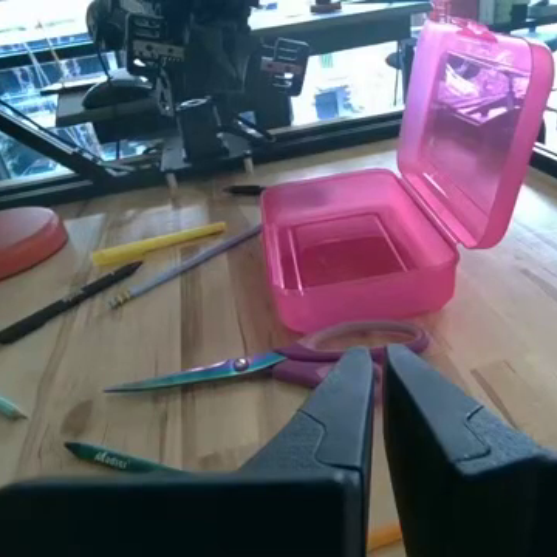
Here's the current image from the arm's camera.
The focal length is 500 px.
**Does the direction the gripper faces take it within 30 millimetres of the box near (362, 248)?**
no

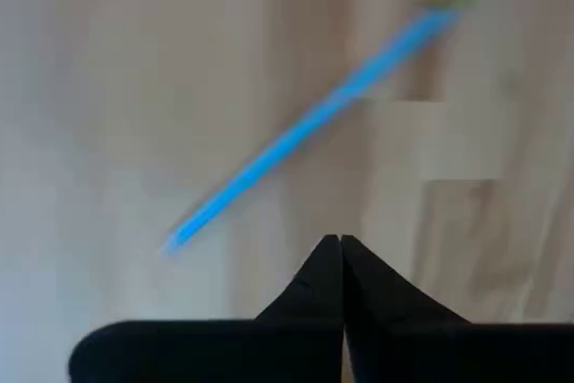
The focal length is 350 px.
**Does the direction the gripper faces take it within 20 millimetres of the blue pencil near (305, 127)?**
no

